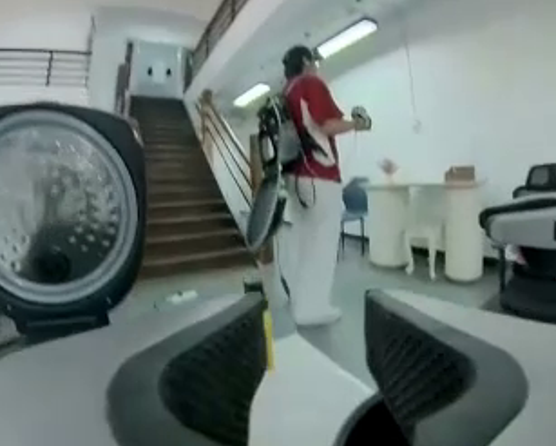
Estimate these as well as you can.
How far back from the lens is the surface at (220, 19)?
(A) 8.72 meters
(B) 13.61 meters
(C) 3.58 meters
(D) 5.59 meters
C

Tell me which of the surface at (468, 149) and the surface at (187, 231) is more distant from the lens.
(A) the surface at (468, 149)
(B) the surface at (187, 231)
B

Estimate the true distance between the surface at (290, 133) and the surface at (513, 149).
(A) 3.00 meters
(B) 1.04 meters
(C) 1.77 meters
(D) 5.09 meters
C

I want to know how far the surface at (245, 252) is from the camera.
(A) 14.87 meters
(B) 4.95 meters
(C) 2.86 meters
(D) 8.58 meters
C

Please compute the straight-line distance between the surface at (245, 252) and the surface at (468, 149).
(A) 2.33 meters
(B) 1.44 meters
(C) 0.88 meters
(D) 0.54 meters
A

